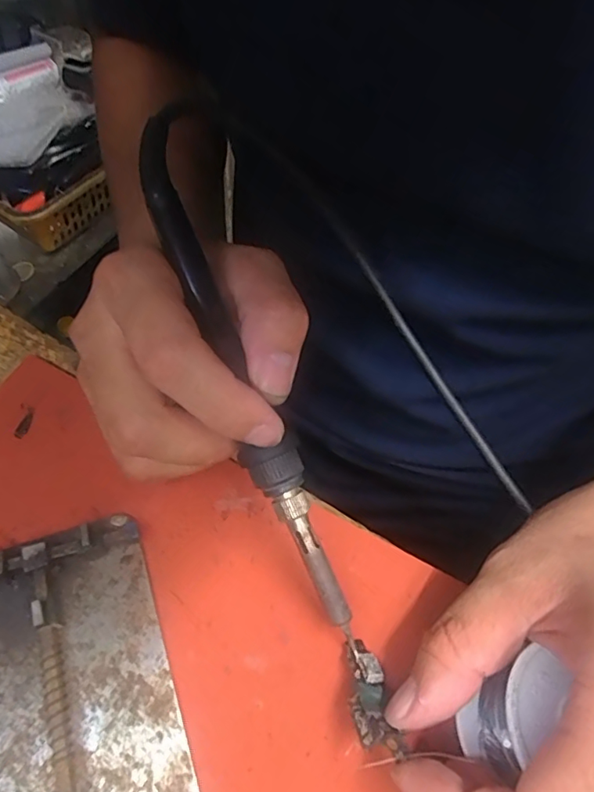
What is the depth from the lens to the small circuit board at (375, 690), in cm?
18.2
